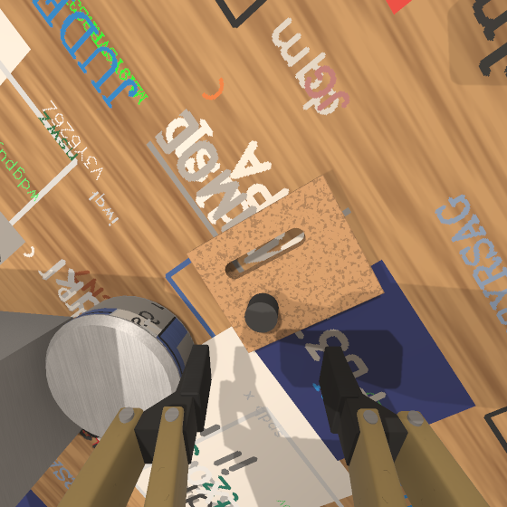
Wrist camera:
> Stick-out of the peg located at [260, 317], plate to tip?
1.3 centimeters
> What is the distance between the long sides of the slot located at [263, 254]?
1.0 centimeters
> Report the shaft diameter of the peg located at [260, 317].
1.8 centimeters
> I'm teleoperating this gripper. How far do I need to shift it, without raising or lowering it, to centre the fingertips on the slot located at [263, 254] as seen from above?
4.3 centimeters
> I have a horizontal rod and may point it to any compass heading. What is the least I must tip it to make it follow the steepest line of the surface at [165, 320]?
90°
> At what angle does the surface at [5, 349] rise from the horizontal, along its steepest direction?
90°
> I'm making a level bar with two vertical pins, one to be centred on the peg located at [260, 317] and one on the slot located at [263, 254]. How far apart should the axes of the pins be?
3.1 centimeters
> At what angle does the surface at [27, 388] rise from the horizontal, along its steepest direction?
90°
